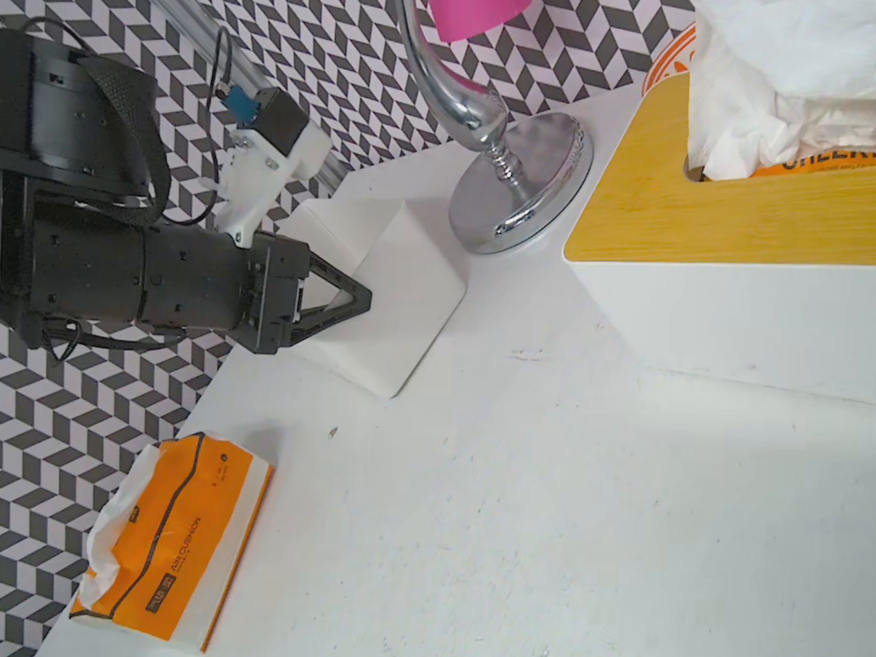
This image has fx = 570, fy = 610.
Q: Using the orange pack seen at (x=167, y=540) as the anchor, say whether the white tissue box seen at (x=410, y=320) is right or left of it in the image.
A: right
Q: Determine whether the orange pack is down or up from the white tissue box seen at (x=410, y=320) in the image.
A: down
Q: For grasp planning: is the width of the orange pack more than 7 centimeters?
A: yes
